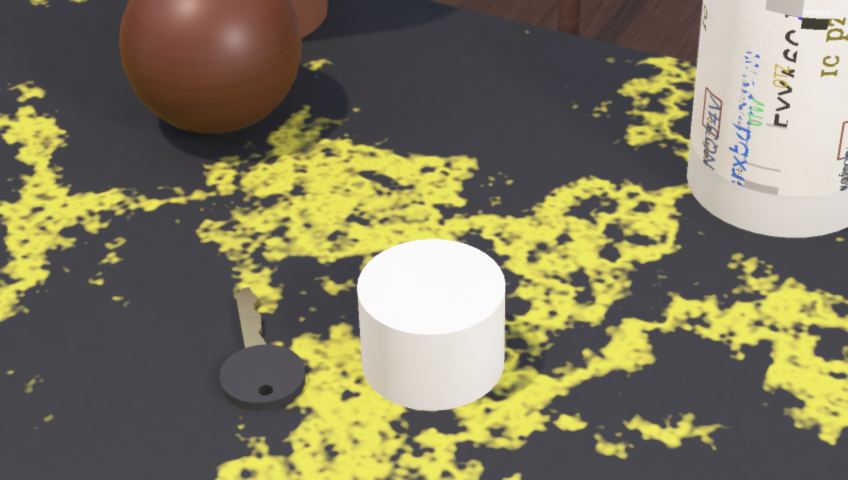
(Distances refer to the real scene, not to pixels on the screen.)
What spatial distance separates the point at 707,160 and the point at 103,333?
0.592 ft

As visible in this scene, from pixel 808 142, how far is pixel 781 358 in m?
0.06

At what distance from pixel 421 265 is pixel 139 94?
127 millimetres

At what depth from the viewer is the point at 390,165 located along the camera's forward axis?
52.4 centimetres

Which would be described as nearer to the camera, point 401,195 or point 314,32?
point 401,195

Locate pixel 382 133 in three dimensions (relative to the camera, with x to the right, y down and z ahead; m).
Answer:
(-0.013, -0.034, 0.538)

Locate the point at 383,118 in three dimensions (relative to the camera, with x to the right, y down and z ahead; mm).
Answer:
(-13, -39, 544)

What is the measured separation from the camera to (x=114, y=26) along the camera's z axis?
0.59 m

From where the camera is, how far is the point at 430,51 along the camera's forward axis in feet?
1.89

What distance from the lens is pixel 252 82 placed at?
509 mm

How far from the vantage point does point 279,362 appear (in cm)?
44.9

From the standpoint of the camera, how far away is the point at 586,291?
1.557 feet

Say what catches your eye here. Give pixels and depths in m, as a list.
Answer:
- cylinder (432, 324): 0.425 m

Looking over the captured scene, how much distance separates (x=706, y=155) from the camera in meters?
0.49

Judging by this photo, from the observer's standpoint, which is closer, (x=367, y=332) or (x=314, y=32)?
(x=367, y=332)

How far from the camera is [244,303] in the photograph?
1.540ft

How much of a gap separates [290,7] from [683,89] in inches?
5.22

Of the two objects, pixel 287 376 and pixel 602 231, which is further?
pixel 602 231
